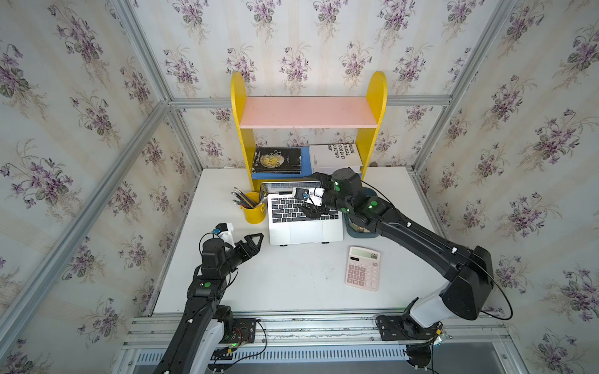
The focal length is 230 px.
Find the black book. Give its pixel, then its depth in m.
(288, 160), 1.036 m
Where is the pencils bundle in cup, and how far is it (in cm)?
(241, 199), 93.8 cm
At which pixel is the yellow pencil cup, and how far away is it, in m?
(256, 215), 0.964 m
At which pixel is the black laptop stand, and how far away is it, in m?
(283, 245), 0.930 m
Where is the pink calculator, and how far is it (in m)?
(362, 270), 0.859 m
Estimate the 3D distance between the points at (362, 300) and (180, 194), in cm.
92.3
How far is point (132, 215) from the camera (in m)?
0.781
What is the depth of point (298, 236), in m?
0.931
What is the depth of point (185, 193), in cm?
113.0
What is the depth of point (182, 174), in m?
1.106
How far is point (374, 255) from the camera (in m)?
0.879
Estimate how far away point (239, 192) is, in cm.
92.3
